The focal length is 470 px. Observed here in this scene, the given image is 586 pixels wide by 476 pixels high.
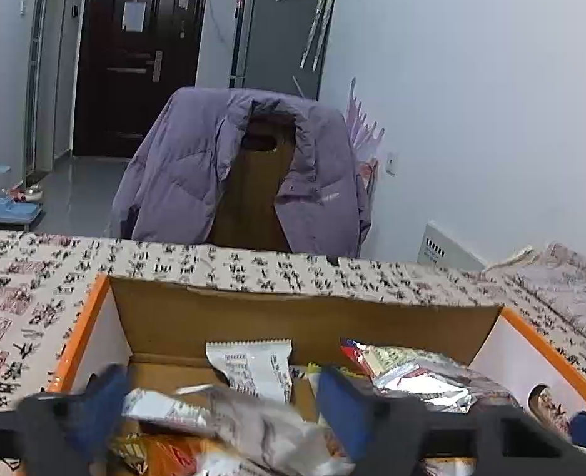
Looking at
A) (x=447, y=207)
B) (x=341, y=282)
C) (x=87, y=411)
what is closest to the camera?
(x=87, y=411)

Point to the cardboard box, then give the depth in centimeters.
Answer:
[308,318], 34.1 centimeters

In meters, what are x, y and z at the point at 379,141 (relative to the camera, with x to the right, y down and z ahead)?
(0.393, -0.429, 2.034)

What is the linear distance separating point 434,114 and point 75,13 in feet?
11.829

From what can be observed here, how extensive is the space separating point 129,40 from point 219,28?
2.863 ft

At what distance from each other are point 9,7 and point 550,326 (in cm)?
296.4

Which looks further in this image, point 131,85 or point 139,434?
point 131,85

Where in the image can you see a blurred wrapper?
[264,430]

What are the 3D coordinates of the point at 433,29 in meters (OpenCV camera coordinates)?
(0.549, -0.777, 1.582)

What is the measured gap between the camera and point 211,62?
14.139ft

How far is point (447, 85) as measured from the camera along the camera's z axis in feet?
4.934

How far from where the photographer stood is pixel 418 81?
1703 mm

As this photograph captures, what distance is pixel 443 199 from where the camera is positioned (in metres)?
1.514

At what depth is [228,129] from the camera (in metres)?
1.059

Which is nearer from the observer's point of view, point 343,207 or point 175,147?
point 175,147

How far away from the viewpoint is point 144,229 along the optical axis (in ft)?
3.477

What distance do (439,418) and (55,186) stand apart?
3.582 m

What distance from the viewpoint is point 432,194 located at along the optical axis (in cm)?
158.6

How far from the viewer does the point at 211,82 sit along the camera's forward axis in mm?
4368
